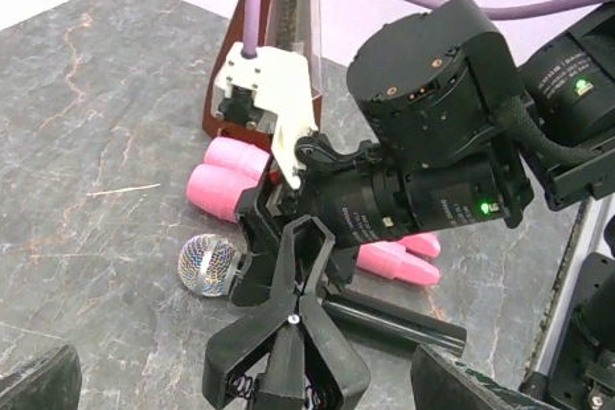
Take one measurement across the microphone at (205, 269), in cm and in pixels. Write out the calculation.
Real span: about 5.2 cm
Edge pixels: (196, 292), (219, 236)
Span in the image = sqrt((219 - 196)^2 + (292 - 236)^2) = 61 px
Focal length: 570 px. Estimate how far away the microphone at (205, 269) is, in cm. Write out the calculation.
Distance = focal length * real span / span in the image = 570 * 5.2 / 61 = 48.6 cm
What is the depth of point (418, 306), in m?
0.49
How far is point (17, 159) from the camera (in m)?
0.56
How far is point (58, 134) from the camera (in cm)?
58.6
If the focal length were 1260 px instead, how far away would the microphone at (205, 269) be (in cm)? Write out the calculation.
Distance = focal length * real span / span in the image = 1260 * 5.2 / 61 = 107.4 cm
